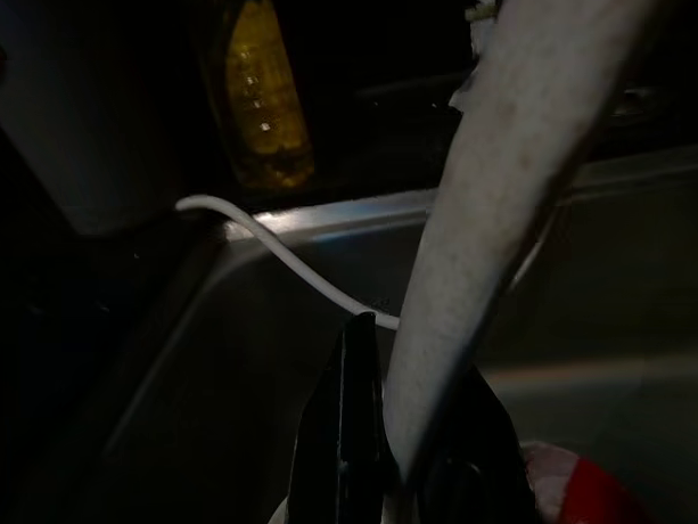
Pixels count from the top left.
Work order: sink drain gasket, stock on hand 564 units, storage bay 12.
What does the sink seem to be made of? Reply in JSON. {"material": "metal"}
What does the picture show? In a dim scene, dark gripper jaws hold a long pale object over a metal sink, with a bottle of yellow liquid behind it.
How far apart, point to point, are the point seen at (489, 203) and the spot at (599, 457)? Round it. 0.42 meters
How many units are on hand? There are 564 units on hand.
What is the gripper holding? A long, pale, rod-like object
